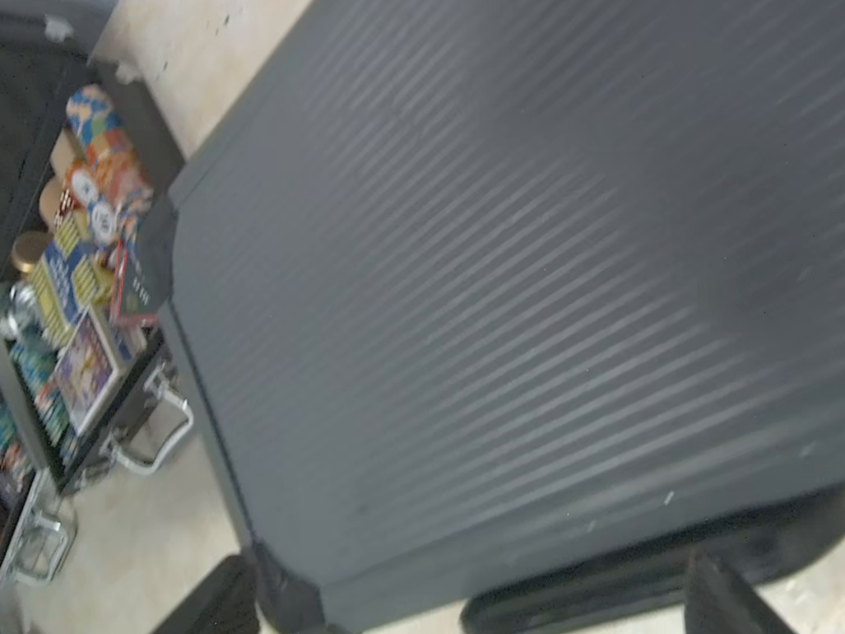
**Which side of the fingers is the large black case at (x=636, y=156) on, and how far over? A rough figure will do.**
4 cm right.

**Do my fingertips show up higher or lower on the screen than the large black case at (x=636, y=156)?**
Lower.

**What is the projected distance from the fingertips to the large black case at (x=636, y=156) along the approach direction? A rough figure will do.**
8 cm.

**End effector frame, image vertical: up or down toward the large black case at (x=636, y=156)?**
Up.

